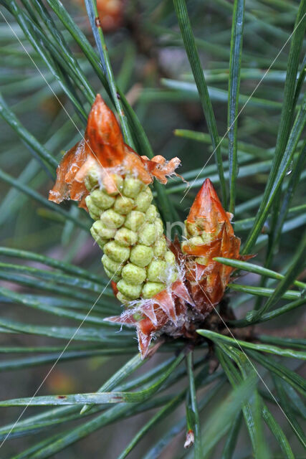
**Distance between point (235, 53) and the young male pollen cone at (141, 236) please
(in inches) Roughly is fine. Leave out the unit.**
1

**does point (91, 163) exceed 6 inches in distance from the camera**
No.

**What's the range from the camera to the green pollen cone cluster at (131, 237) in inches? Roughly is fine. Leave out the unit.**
3

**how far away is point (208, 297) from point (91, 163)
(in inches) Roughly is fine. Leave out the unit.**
1

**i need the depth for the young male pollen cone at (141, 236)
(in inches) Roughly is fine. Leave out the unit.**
3

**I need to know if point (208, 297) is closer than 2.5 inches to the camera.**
No.

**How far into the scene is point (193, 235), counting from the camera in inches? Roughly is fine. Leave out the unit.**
3

